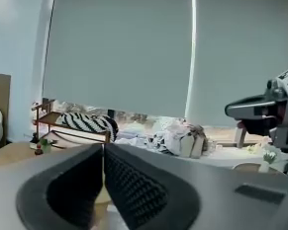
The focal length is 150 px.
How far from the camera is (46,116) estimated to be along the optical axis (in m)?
1.280

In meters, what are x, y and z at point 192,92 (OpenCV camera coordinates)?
(0.539, -0.234, 1.684)

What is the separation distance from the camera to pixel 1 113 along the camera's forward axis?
55.24 inches

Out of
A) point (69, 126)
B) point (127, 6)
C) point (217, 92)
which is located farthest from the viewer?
point (217, 92)

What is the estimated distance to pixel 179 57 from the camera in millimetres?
1580

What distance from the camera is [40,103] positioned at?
5.291 feet

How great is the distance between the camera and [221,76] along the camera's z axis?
1.658 metres

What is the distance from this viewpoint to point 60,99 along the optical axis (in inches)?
64.16

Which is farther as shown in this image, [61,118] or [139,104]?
[139,104]

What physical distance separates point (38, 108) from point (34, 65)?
1.966 ft

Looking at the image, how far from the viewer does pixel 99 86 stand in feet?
5.284

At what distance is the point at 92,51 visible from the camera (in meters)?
1.498

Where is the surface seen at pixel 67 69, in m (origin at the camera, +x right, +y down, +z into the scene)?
(-0.882, -0.509, 1.537)

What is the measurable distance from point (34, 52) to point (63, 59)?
368 mm

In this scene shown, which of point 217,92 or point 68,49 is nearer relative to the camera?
point 68,49

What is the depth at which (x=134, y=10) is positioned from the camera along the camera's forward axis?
140.5cm

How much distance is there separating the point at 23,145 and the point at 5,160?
259 mm

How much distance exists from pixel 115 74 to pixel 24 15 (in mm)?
1365

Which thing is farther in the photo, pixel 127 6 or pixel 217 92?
pixel 217 92

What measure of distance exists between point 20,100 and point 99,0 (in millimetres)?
1567

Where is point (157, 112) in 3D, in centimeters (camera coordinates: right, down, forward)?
(15.4, -3.1, 172.3)

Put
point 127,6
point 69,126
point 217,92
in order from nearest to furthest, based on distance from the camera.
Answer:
point 69,126 < point 127,6 < point 217,92

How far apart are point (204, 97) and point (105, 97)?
1.108 meters
